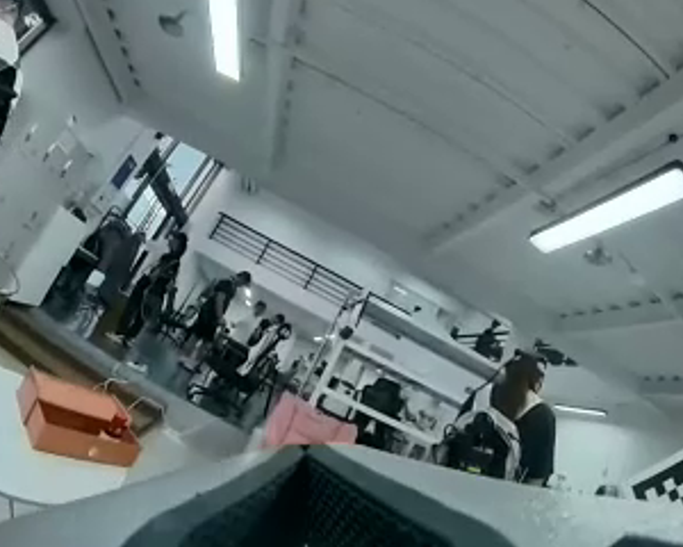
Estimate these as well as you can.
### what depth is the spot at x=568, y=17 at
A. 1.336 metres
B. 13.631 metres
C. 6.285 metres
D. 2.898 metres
A

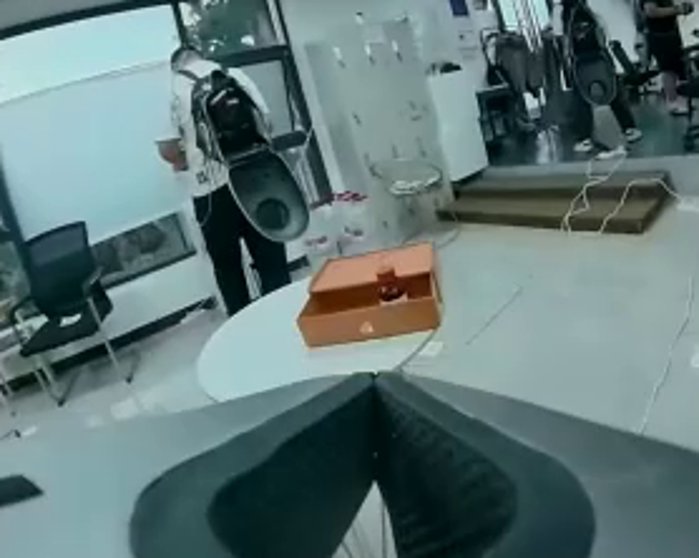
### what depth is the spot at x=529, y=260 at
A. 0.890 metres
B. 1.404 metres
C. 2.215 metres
C

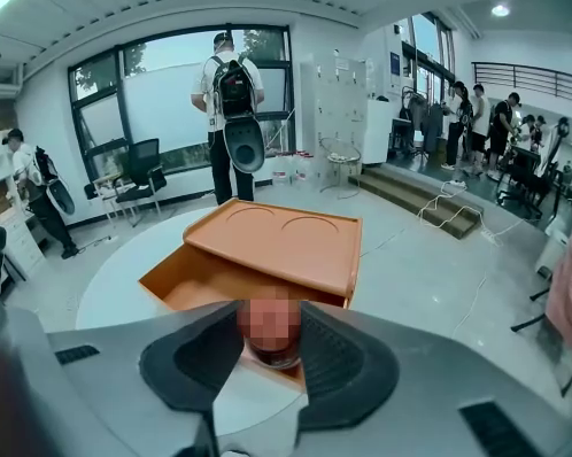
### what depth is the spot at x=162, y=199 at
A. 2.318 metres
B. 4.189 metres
A

